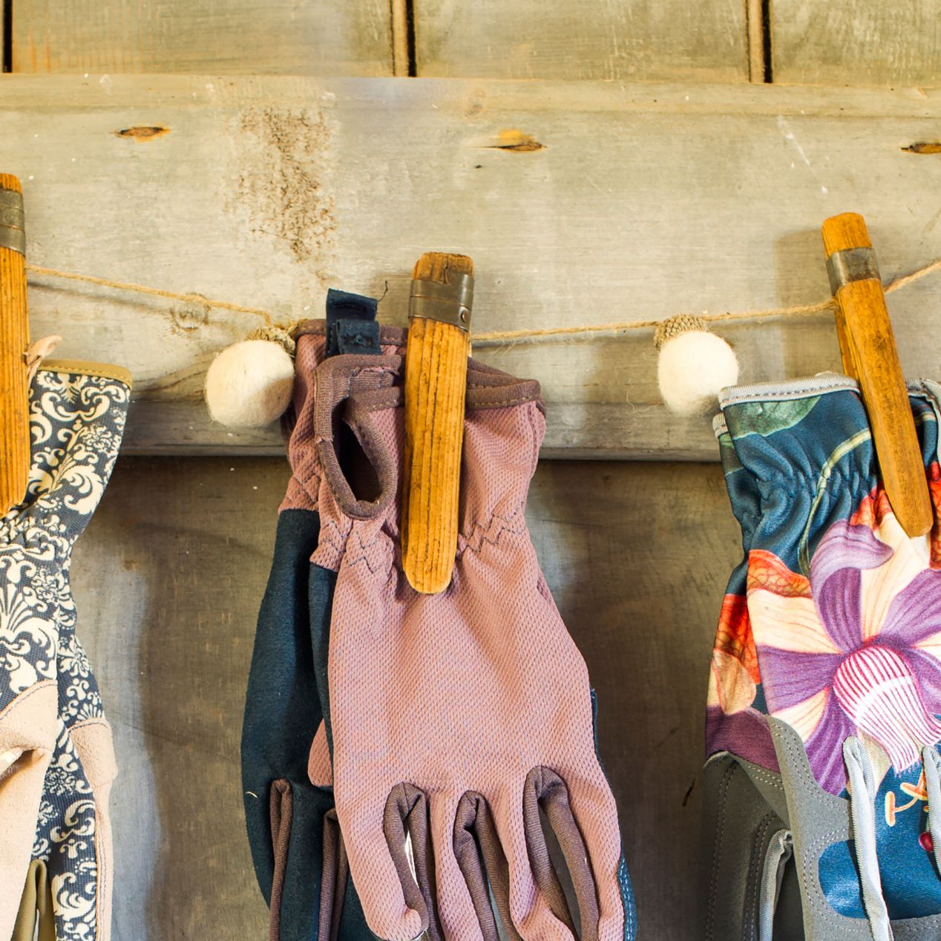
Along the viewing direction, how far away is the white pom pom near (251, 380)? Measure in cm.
55.2

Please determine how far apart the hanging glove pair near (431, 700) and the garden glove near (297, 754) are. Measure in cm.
5.2

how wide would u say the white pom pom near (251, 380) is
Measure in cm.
2.9

